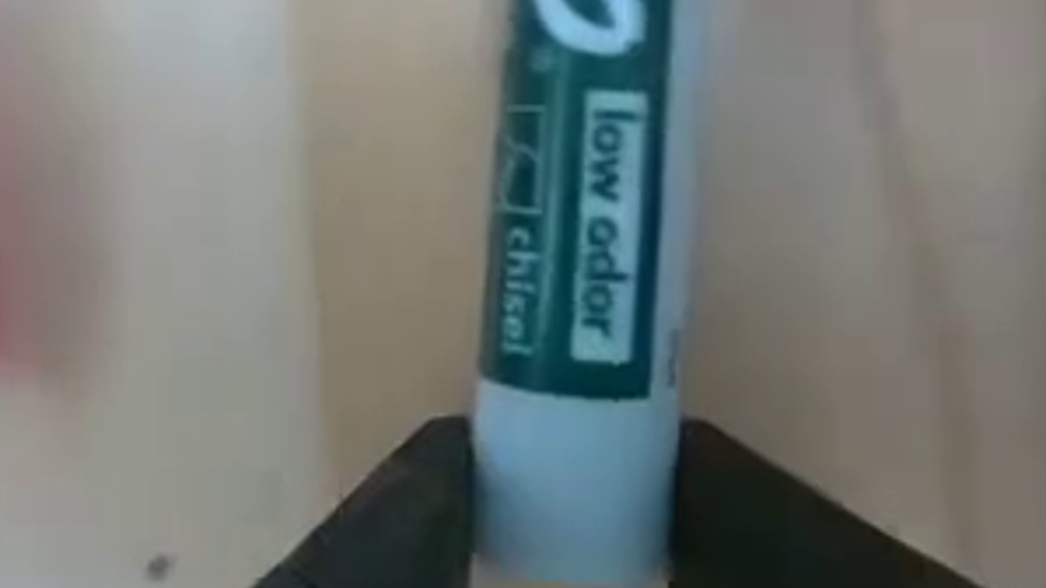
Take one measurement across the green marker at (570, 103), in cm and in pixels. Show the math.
Real size ≈ 1.5 cm
Endpoints: (503, 99), (692, 111)
Size in pixels = √((692 - 503)² + (111 - 99)²) = 189 px
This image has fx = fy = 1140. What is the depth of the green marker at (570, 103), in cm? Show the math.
Depth = focal length · real size / size in pixels = 1140 · 1.5 / 189 = 9.0 cm
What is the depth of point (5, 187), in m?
0.106
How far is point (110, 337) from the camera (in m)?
0.107
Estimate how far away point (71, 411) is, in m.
0.108
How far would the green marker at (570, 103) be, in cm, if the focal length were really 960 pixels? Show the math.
Depth = focal length · real size / size in pixels = 960 · 1.5 / 189 = 7.6 cm
